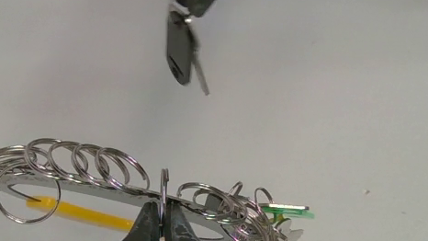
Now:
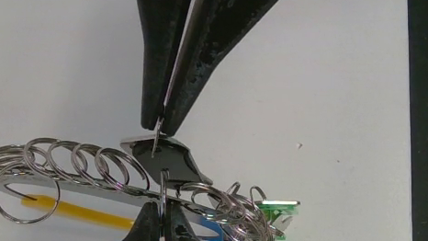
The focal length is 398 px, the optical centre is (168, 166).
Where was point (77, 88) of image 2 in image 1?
[161, 108]
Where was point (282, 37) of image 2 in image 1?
[362, 87]
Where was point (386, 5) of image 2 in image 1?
out of view
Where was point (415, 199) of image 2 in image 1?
out of view
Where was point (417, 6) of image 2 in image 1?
out of view
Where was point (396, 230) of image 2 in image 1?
out of view
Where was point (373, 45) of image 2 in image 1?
out of view
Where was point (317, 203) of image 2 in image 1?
out of view
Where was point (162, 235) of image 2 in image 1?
on the gripper
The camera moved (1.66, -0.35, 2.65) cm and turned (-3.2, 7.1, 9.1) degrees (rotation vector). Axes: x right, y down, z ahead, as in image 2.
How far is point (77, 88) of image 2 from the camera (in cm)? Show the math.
Match in image 1: (161, 108)
Lens distortion: small
Corrected for the turn = (161, 108) rotated by (3.2, -7.1, -9.1) degrees = (100, 90)
Disparity in x = 100 - 77 = 23 px
Pixels from centre = 100 - 168 = -68 px
Depth = (focal length * move right - pixels from centre * move ahead) / disparity = (398 * 1.66 - (-68) * 2.65) / 23 = (660.68 - (-180.2)) / 23 = 840.88 / 23 = 36.6 cm
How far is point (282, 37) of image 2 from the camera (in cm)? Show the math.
Match in image 1: (362, 87)
Lens distortion: small
Corrected for the turn = (362, 87) rotated by (3.2, -7.1, -9.1) degrees = (291, 43)
Disparity in x = 291 - 282 = 9 px, too small to triangulate
Depth by eye ≈ 31.4 cm
